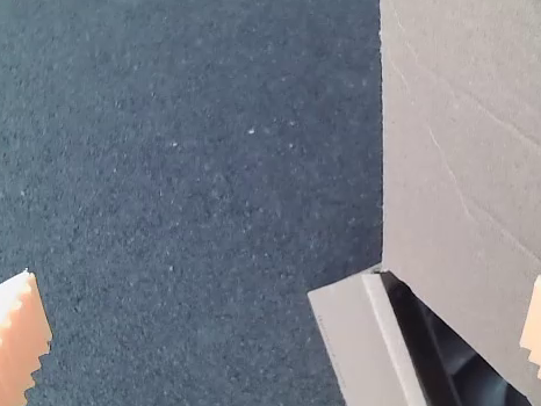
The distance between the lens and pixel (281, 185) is 28.4 centimeters.
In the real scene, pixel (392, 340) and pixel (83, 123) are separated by 16.9 centimeters, point to point.
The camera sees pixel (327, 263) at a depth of 28.0 centimeters.
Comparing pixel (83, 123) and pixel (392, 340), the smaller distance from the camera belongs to pixel (392, 340).
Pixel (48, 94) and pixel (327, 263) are 14.9 centimeters apart.
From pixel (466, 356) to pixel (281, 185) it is 11.2 centimeters.
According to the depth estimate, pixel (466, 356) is 26.2 centimeters from the camera.
